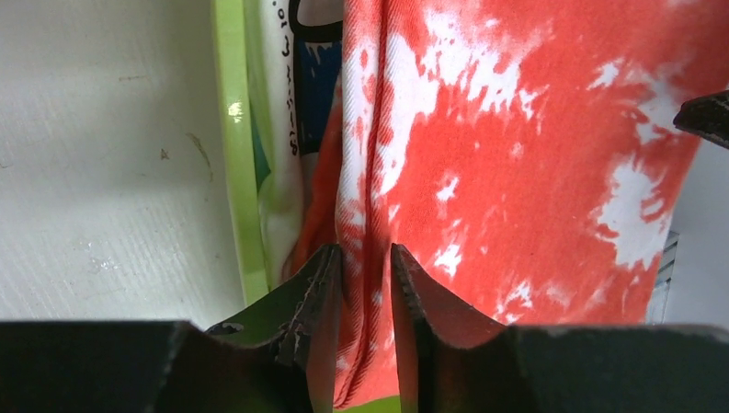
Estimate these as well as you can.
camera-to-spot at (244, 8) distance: 5 inches
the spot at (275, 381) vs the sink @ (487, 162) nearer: not in frame
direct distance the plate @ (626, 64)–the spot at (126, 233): no plate visible
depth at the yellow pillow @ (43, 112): can't see any yellow pillow
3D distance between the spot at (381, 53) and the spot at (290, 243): 3 inches
